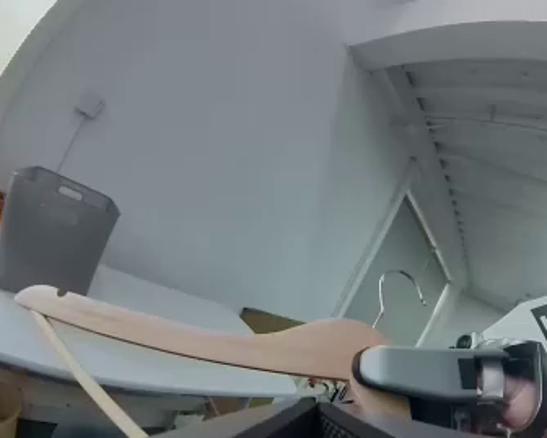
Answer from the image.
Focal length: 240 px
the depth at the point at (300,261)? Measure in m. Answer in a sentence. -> It's about 1.62 m away.
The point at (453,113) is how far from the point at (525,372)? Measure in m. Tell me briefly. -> Somewhere around 2.27 m.
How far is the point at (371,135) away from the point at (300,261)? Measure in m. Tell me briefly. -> About 1.08 m.
